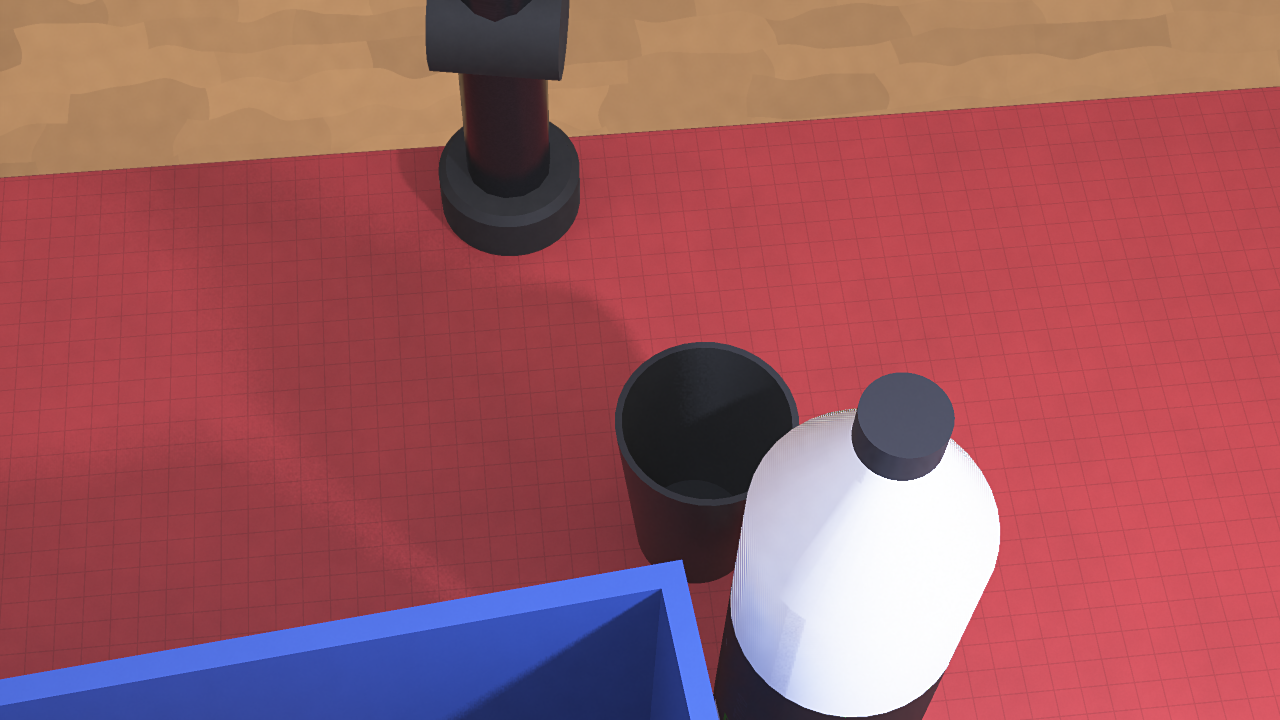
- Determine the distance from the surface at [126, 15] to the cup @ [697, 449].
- It's about 1362 mm.
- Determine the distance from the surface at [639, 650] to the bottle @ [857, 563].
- It's about 119 mm.
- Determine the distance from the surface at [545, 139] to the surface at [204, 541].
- It's about 255 mm.
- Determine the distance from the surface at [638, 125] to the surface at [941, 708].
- It's about 1206 mm.
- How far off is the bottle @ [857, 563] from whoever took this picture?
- The camera is 606 mm from the bottle @ [857, 563].
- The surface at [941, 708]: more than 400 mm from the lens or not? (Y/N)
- Y
